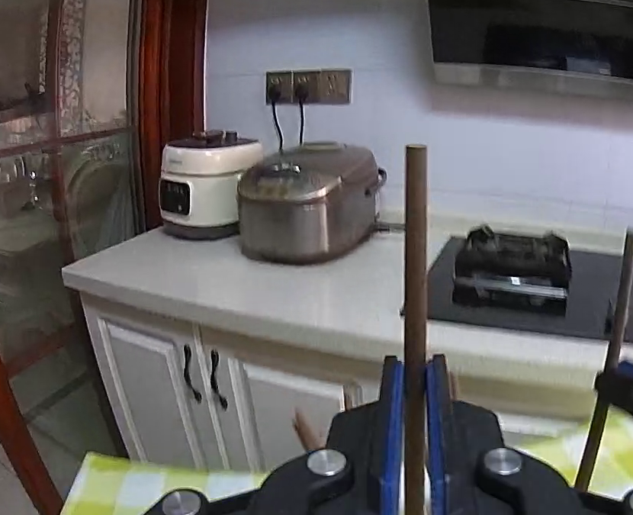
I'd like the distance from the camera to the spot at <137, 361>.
About 98.0 cm
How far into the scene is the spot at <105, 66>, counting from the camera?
About 119.0 cm
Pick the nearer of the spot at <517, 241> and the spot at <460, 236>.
The spot at <517, 241>
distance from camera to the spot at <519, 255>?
About 78.8 cm
